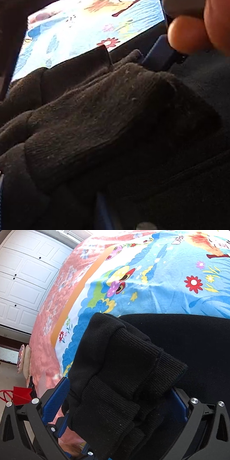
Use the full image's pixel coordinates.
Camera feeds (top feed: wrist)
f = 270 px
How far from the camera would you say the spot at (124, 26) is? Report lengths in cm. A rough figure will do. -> 35
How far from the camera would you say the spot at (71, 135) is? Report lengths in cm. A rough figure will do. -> 10
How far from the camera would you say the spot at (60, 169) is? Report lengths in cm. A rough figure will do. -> 9
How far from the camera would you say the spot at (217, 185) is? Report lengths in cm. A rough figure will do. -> 12
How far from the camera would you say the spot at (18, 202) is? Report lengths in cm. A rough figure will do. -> 10
